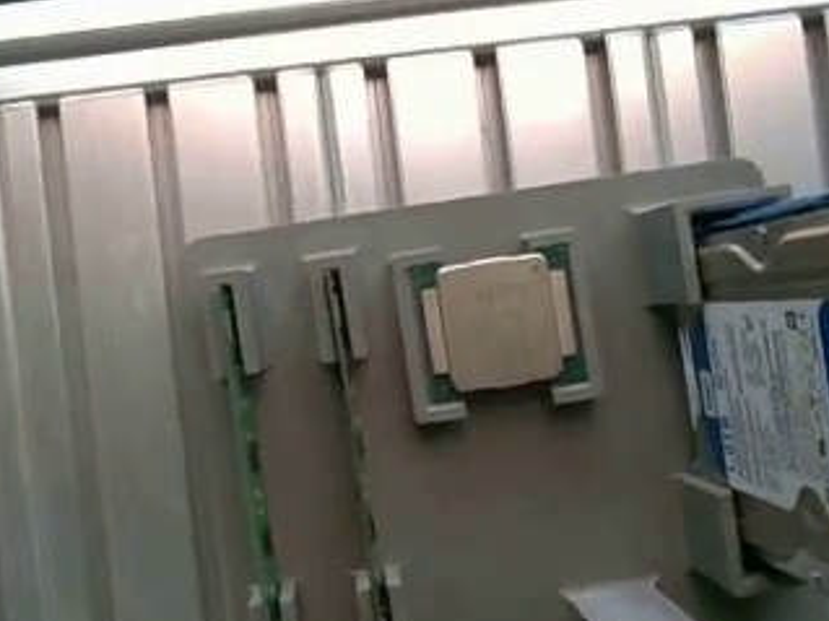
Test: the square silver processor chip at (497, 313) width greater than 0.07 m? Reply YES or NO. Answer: NO
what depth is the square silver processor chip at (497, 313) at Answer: 0.345 m
